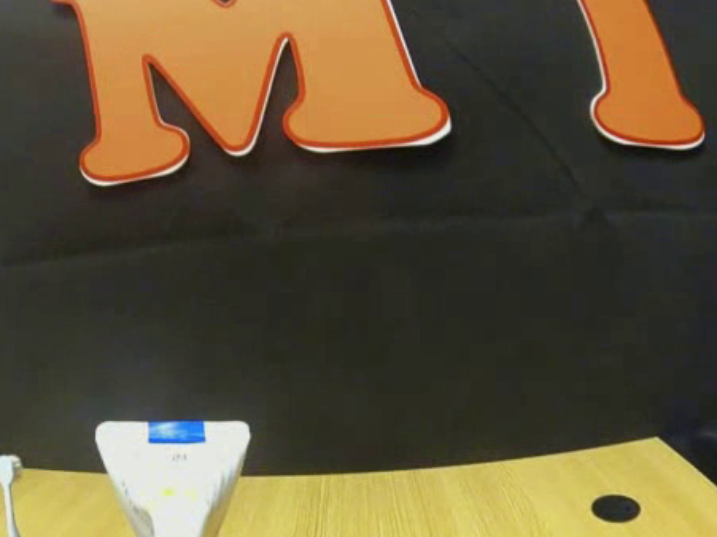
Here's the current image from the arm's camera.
closer to viewer point 409,88 vs the toothpaste at 174,493: toothpaste at 174,493
closer to viewer point 189,23 vs point 320,463: point 189,23
point-to-point distance point 409,88–the toothpaste at 174,493 (centimeters): 41.9
point 110,329 distance from lens (centimeters): 48.5
point 568,372 distance from lens (centimeters): 48.4
range point 503,108 to point 320,463 (centimeters): 43.6
point 503,108 z distance from camera (centimeters): 44.3
point 428,212 z distance from camera (centimeters): 46.2
